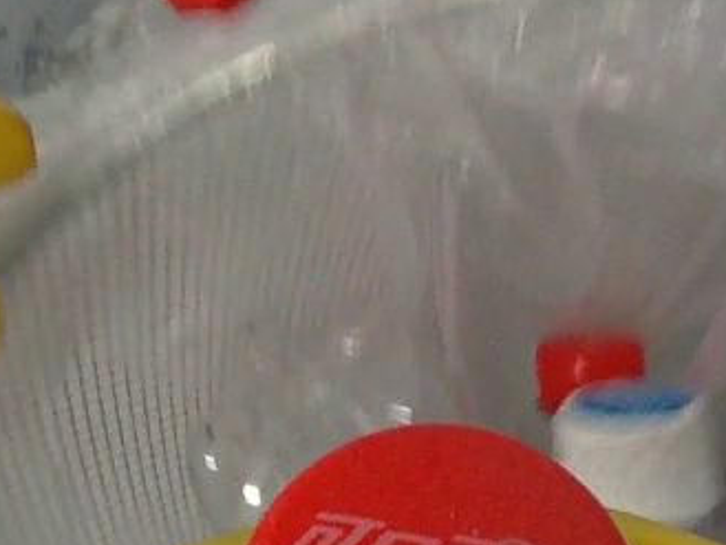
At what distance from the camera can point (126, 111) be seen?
0.16 metres

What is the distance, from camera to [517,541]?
0.199 feet

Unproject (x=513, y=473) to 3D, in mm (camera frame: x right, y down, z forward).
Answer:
(11, 15, 65)

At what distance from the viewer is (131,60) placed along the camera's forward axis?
0.63 meters

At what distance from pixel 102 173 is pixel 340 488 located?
11.9 centimetres

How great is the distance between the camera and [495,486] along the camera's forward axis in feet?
0.21

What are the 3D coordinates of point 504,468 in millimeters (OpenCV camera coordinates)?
(11, 15, 65)

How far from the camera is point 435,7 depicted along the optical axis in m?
0.14

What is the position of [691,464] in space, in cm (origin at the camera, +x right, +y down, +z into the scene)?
(6.4, 3.7, 16.5)

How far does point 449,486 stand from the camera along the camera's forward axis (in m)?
0.06

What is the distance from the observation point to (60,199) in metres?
0.17

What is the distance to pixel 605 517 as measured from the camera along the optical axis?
0.06 meters

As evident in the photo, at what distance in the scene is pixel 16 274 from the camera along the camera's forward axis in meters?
0.17
